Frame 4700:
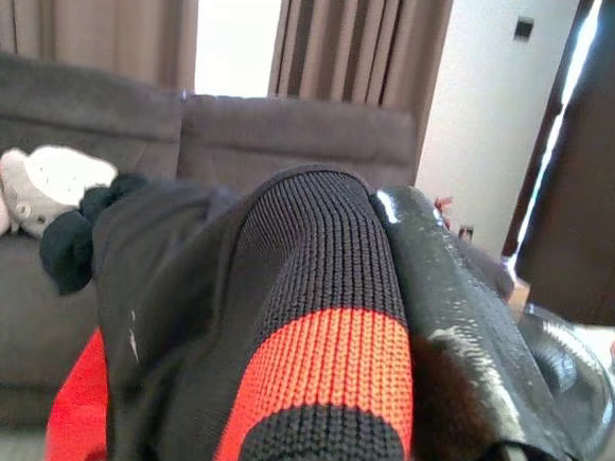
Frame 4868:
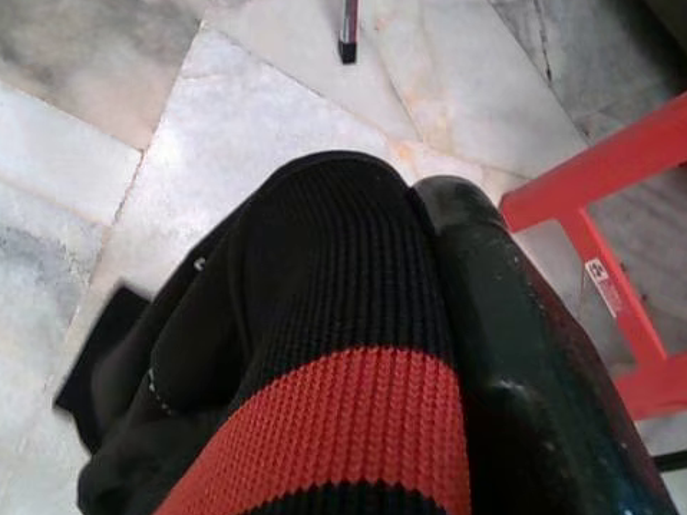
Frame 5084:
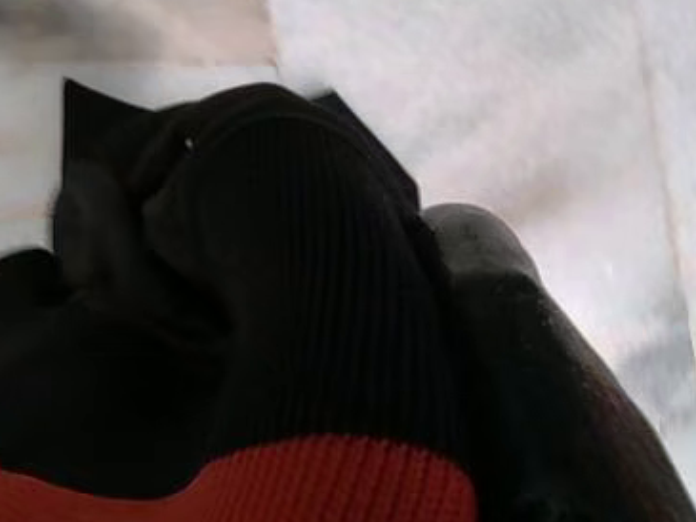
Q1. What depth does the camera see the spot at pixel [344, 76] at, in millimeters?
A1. 646 millimetres.

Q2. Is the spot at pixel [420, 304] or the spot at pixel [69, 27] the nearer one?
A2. The spot at pixel [420, 304].

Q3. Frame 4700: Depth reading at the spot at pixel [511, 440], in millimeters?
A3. 65 millimetres.

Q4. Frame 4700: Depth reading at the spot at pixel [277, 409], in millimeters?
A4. 69 millimetres.

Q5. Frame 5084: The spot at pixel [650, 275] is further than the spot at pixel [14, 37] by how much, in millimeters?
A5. 142 millimetres.

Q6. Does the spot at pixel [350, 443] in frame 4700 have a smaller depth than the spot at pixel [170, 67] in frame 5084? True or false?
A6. True.

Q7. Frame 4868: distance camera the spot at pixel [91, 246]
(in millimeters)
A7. 709 millimetres.

